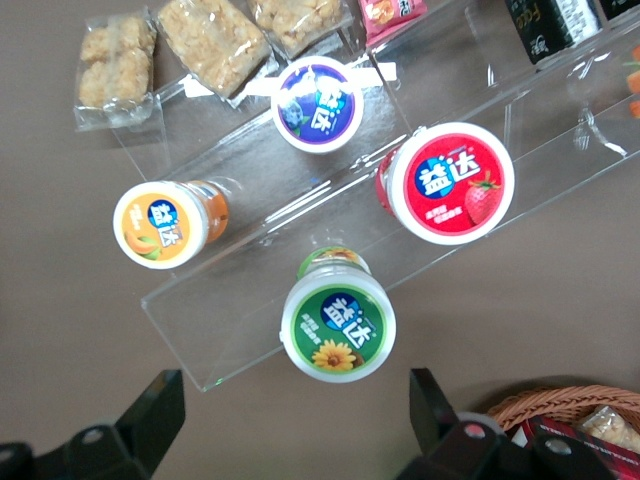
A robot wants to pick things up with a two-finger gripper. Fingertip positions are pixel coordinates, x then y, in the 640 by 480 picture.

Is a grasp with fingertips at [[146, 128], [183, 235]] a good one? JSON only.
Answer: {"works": false, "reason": "finger_hits_object"}

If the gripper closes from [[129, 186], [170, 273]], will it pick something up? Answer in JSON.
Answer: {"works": true}

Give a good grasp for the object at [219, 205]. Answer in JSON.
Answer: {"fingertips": [[158, 168], [193, 273]]}

